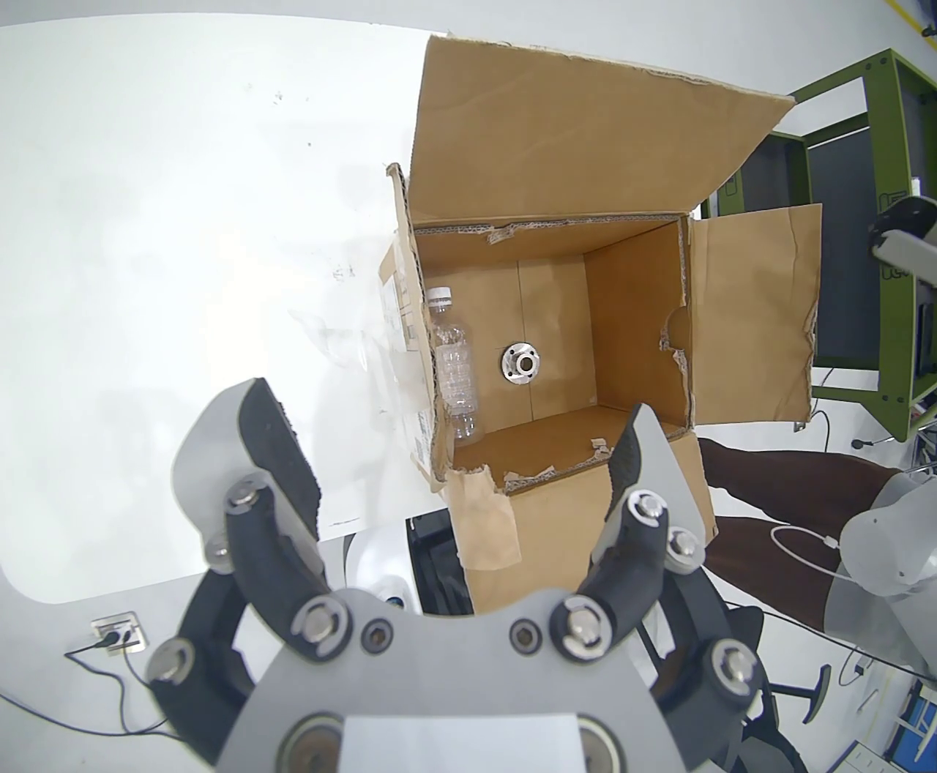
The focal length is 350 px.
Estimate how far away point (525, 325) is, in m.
0.48
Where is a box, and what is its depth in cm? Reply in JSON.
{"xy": [558, 176], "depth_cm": 25.4}
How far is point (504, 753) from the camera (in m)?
0.04
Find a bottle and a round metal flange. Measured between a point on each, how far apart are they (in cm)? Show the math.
Bottle: at (454, 353), depth ≈ 41.2 cm
Round metal flange: at (518, 361), depth ≈ 46.9 cm
Gap in the image plane ≈ 8.6 cm
Depth gap = 46.9 − 41.2 = 5.7 cm
Distance = √(gap in the image plane² + depth gap²) = √(8.6² + 5.7²) = 10.3 cm
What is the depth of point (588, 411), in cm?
51.0
